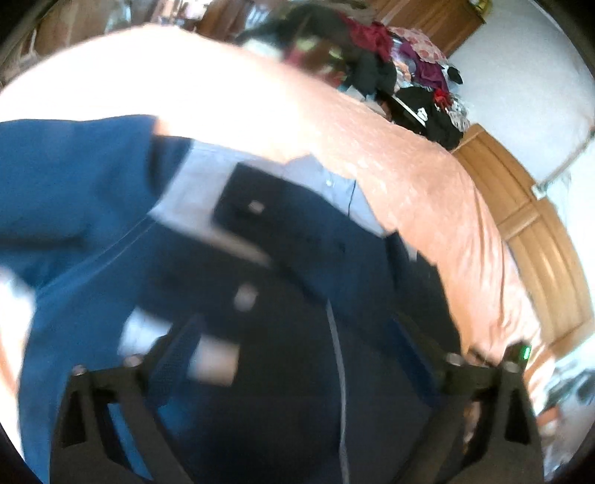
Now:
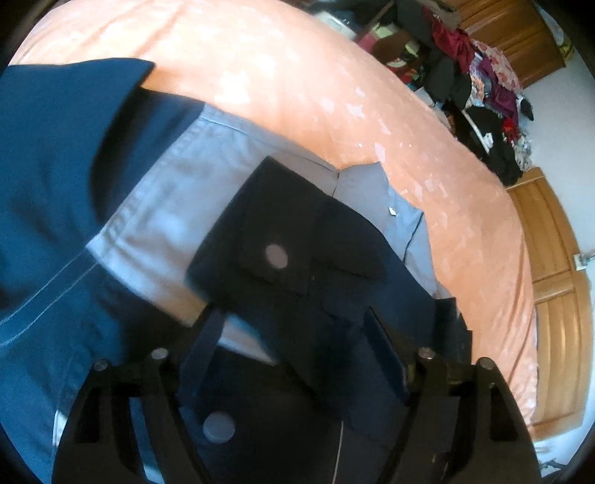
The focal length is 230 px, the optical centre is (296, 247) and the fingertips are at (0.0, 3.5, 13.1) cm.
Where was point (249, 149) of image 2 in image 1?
[225, 162]
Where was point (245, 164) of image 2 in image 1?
[224, 169]
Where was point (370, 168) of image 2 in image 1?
[305, 159]
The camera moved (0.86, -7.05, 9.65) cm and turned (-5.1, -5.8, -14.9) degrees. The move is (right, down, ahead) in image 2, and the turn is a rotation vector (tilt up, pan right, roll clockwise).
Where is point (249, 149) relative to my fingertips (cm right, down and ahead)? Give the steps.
Match in image 1: (225, 162)
Lens distortion: too large to triangulate
Depth ≈ 16.0 cm
Right of the camera ≈ -3.6 cm
Down from the camera ≈ -7.4 cm
Offset = (right, down, depth) − fingertips = (-3.6, -7.4, 16.0) − (0.0, 3.5, 13.1) = (-3.6, -10.9, 2.9) cm
Between the fingers? no
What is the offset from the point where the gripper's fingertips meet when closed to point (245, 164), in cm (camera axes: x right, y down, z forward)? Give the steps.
Match in image 1: (224, 169)
Lens distortion: too large to triangulate
Depth ≈ 15.5 cm
Right of the camera ≈ -3.7 cm
Down from the camera ≈ -6.0 cm
Offset = (right, down, depth) − fingertips = (-3.7, -6.0, 15.5) − (0.0, 3.5, 13.1) = (-3.7, -9.5, 2.4) cm
Between the fingers? no
